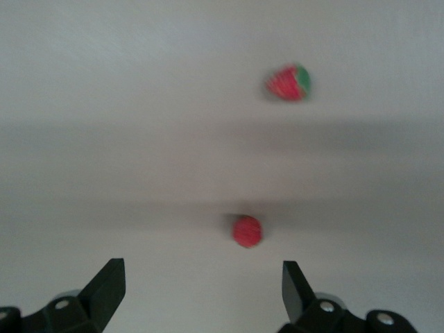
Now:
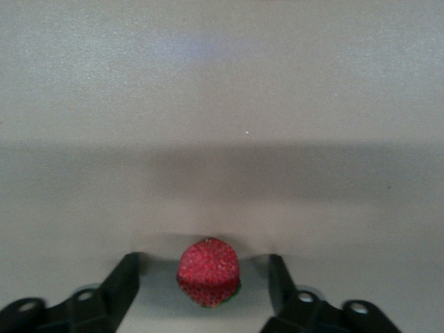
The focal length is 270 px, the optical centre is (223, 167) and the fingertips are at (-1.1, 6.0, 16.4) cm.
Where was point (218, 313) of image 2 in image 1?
[252, 251]
